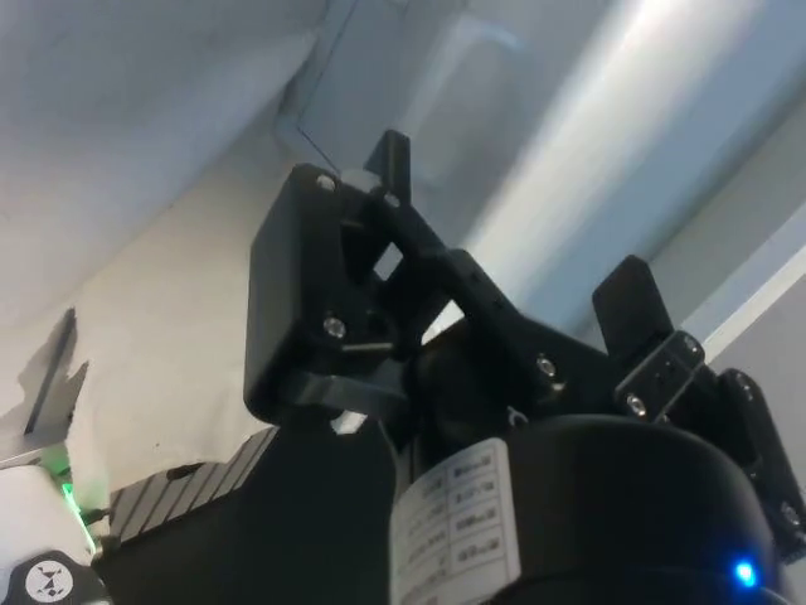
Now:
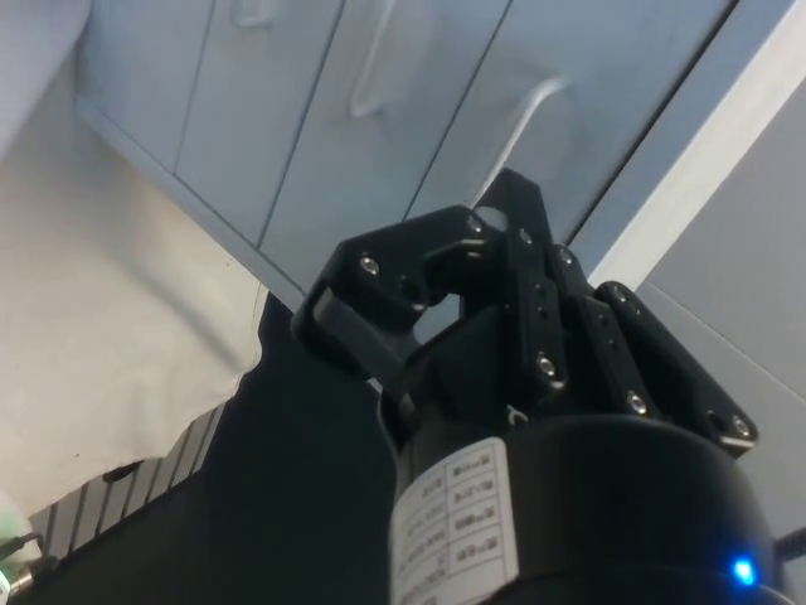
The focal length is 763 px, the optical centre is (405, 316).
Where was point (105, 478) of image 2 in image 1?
[168, 474]
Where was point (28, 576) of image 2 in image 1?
[100, 548]
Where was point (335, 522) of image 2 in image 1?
[363, 557]
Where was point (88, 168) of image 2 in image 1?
[265, 177]
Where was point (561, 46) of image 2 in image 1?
[747, 117]
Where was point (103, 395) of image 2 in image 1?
[199, 389]
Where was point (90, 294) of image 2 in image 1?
[224, 290]
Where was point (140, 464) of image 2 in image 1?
[200, 467]
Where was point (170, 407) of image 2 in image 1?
[243, 415]
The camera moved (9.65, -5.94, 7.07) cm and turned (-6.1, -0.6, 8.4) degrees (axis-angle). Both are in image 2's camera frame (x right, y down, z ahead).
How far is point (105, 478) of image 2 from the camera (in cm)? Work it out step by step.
Same point in image 1: (168, 474)
Lens distortion: small
With the camera's turn undone = (168, 474) rotated by (6.1, 0.6, -8.4) degrees = (200, 422)
Shift in x = 200 − 105 = 95 px
Pixels from centre = 200 − 405 = -205 px
Depth = (focal length × move right − pixels from centre × move ahead) ÷ shift = (763 × 9.65 − (-205) × 7.07) ÷ 95 = (7362.95 − (-1449.35)) ÷ 95 = 8812.3 ÷ 95 = 92.8 cm
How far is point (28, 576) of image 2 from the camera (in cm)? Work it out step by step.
Same point in image 1: (100, 548)
Lens distortion: small
With the camera's turn undone = (100, 548) rotated by (6.1, 0.6, -8.4) degrees = (148, 501)
Shift in x = 148 − 28 = 120 px
Pixels from centre = 148 − 405 = -257 px
Depth = (focal length × move right − pixels from centre × move ahead) ÷ shift = (763 × 9.65 − (-257) × 7.07) ÷ 120 = (7362.95 − (-1816.99)) ÷ 120 = 9179.94 ÷ 120 = 76.5 cm
